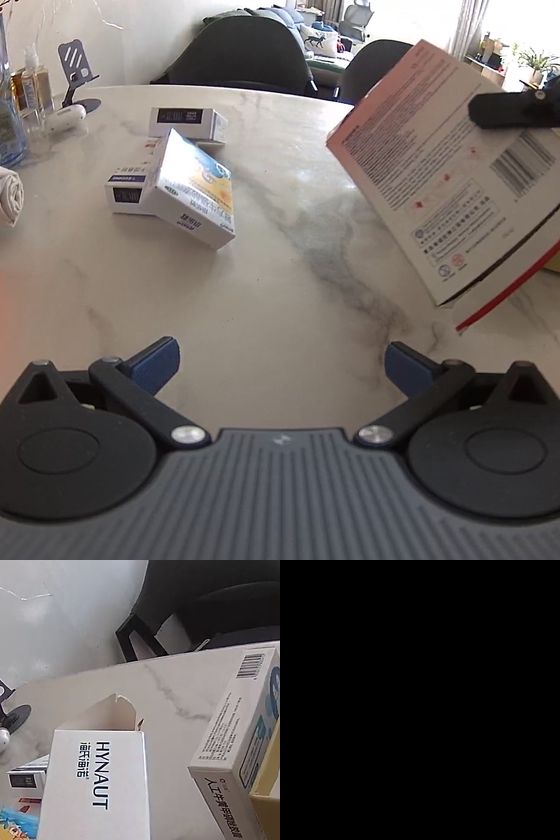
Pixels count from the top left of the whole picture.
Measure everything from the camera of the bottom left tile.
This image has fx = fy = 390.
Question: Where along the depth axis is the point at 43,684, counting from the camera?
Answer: The point at 43,684 sits about 0.735 metres away.

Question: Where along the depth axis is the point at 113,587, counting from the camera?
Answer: The point at 113,587 sits about 1.146 metres away.

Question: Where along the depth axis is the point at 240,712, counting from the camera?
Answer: The point at 240,712 sits about 0.258 metres away.

